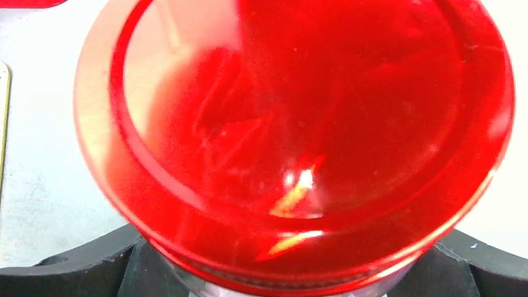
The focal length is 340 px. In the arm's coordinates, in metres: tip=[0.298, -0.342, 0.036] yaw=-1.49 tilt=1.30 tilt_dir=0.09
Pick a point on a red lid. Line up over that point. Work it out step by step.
Red lid: at (295, 108)
Spot straight below the gripper: (287, 197)
Gap right in the image ≈ 0.008 m
Gap up in the image ≈ -0.017 m (measured in the arm's xy plane; from this camera angle, the point appears above the landing spot)
Image right, in the arm's axes = (cos(yaw), sin(yaw)) = (cos(-1.49), sin(-1.49)) = (0.081, -0.997)
Image up, in the arm's axes = (-sin(yaw), cos(yaw)) = (0.997, 0.081)
Move = gap right × image right + gap up × image up = 0.008 × (0.081, -0.997) + (-0.017) × (0.997, 0.081) = (-0.016, -0.009) m
Target = tip + move = (0.298, -0.342) + (-0.016, -0.009) = (0.282, -0.351) m
Length of the move = √((-0.016)² + (-0.009)²) = 0.018 m
Lined up to begin with (within 0.02 m)? 0.018 < 0.02, so yes
